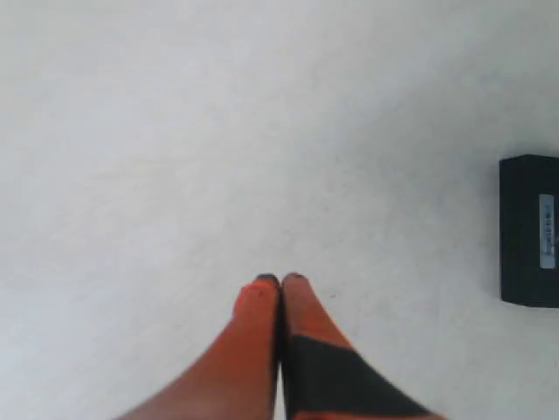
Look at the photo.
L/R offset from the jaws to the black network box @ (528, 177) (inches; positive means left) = -5.5
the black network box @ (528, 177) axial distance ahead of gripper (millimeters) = 130
